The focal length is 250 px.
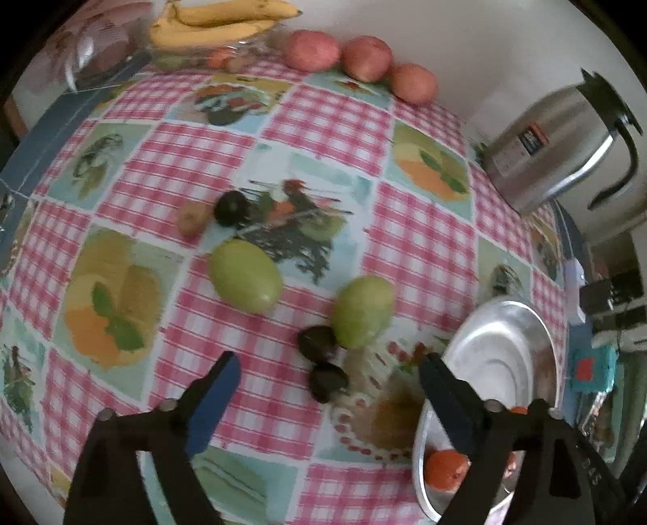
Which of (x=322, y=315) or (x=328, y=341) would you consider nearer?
(x=328, y=341)

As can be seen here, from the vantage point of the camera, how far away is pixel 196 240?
0.169 m

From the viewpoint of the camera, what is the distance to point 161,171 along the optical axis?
17.3 cm

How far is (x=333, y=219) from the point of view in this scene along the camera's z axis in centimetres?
20.0

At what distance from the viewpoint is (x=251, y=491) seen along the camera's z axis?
0.129 meters

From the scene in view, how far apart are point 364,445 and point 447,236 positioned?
206 millimetres

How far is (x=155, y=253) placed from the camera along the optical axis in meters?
0.158

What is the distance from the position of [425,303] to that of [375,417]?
10.3cm

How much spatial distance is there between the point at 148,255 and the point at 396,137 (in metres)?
0.281

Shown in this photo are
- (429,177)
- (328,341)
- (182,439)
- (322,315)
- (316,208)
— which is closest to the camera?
(182,439)

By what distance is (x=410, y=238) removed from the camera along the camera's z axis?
214 mm

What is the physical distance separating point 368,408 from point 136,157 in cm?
31.3

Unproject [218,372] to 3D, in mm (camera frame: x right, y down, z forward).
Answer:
(-43, 35, 88)

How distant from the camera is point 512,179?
0.255 m

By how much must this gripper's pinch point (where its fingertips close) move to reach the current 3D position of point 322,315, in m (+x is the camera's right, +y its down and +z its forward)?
(-0.004, -0.013, 0.048)

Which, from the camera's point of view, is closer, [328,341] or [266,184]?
[328,341]

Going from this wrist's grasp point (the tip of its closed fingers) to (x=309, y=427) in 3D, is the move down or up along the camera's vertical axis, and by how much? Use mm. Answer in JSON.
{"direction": "down", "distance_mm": 67}

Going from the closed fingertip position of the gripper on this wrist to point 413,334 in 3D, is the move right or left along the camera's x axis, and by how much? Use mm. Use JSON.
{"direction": "right", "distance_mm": 70}

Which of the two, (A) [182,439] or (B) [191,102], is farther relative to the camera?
(B) [191,102]

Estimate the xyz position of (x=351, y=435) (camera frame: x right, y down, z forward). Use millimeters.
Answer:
(18, 112, 161)

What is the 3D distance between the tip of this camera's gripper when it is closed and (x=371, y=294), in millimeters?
45

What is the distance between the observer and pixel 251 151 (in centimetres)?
19.8

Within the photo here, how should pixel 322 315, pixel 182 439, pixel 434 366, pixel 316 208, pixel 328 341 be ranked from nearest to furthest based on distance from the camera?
1. pixel 182 439
2. pixel 434 366
3. pixel 328 341
4. pixel 322 315
5. pixel 316 208

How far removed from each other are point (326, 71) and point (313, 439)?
0.440 m

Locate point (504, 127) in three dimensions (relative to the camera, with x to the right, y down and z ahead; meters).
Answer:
(0.326, -0.290, 0.301)

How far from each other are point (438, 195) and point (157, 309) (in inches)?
11.18

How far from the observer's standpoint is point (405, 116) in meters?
0.267
